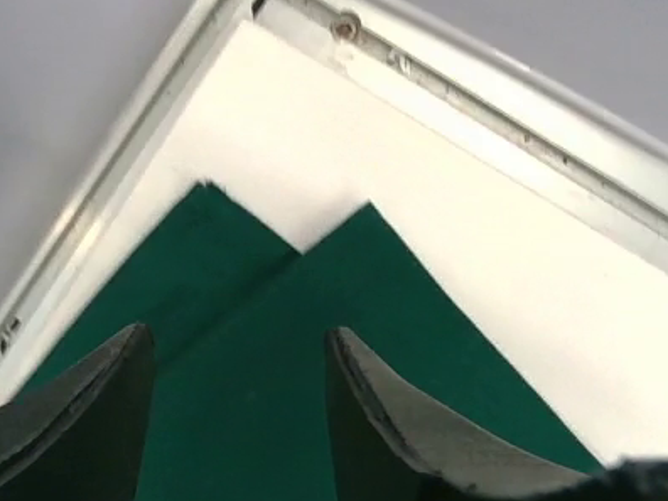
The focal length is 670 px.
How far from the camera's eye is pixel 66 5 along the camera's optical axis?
0.198m

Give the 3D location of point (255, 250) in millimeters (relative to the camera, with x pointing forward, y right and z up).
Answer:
(262, -31, 0)

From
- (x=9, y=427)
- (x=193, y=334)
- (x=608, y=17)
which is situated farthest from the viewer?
(x=193, y=334)

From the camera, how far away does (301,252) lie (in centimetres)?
26.5

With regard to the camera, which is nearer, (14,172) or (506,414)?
(14,172)

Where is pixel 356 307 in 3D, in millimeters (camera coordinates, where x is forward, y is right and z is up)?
(263, 8, -23)

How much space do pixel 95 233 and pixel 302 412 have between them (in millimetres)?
130

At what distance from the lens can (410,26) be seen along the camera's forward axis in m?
0.296

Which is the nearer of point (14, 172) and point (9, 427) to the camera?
point (9, 427)

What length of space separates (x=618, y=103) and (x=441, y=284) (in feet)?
0.328

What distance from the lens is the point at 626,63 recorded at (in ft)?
0.796

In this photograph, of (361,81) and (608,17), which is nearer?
(608,17)

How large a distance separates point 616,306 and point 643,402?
0.039 meters

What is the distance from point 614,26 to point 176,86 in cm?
17.7

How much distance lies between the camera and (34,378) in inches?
9.81

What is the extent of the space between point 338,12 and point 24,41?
0.488ft

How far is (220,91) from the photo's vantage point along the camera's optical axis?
0.268 metres

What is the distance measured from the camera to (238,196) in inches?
10.42

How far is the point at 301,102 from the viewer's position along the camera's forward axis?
0.270 metres

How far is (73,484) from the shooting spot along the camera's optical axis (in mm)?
85

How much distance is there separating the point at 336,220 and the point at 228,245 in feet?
0.145

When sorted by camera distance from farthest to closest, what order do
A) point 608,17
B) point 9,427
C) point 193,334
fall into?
1. point 193,334
2. point 608,17
3. point 9,427

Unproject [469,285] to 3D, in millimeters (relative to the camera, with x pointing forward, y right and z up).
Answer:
(269, 53, -14)
